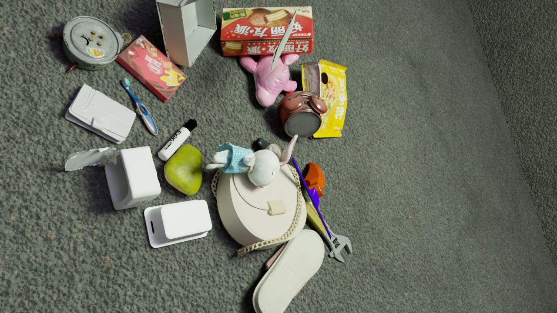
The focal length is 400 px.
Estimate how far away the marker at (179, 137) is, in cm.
86.9
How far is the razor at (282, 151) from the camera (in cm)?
102.6
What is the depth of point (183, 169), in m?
0.819
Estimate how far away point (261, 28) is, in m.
1.005
